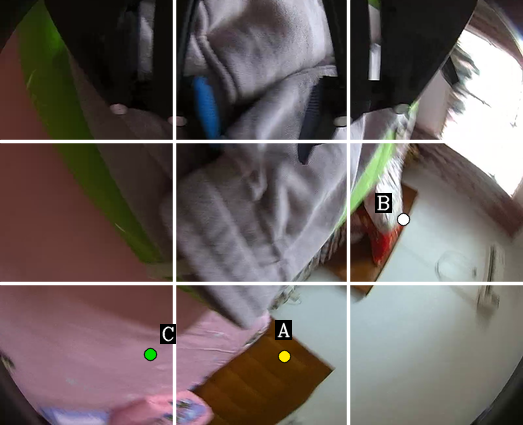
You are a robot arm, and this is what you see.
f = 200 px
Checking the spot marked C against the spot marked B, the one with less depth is the spot marked C.
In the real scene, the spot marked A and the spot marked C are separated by 3 feet, point to point.
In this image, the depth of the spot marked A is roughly 3 feet.
